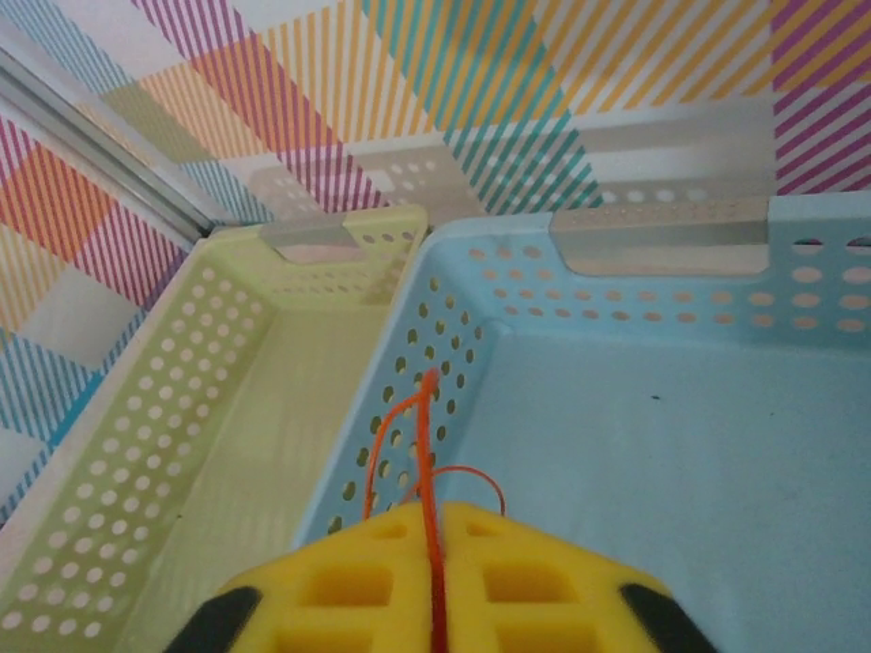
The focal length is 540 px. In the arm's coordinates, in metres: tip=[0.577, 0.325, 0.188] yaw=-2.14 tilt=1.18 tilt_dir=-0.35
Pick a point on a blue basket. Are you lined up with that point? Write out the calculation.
Blue basket: at (672, 425)
Where the gripper would land, going straight down: (632, 645)
Offset right in the image: about 0.038 m
Offset up in the image: about 0.083 m
Image right, in the arm's axes = (cos(yaw), sin(yaw)) = (cos(-2.14), sin(-2.14)) = (-0.539, -0.842)
Image up, in the arm's axes = (-sin(yaw), cos(yaw)) = (0.842, -0.539)
Move = offset right * image right + offset up * image up = 0.038 * (-0.539, -0.842) + 0.083 * (0.842, -0.539) = (0.049, -0.077) m
Goal = tip + move = (0.577, 0.325) + (0.049, -0.077) = (0.626, 0.248) m
Length of the move = sqrt(0.049^2 + (-0.077)^2) = 0.091 m
Lined up (within 0.02 m)? 0.091 >= 0.02, so no
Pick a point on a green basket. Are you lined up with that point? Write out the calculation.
Green basket: at (180, 483)
Where the gripper would land, going straight down: (632, 645)
Offset right in the image: about -0.285 m
Offset up in the image: about 0.115 m
Image right, in the arm's axes = (cos(yaw), sin(yaw)) = (cos(-2.14), sin(-2.14)) = (-0.539, -0.842)
Image up, in the arm's axes = (-sin(yaw), cos(yaw)) = (0.842, -0.539)
Move = offset right * image right + offset up * image up = -0.285 * (-0.539, -0.842) + 0.115 * (0.842, -0.539) = (0.250, 0.178) m
Goal = tip + move = (0.577, 0.325) + (0.250, 0.178) = (0.827, 0.503) m
Length of the move = sqrt(0.250^2 + 0.178^2) = 0.307 m
Lined up (within 0.02 m)? 0.307 >= 0.02, so no
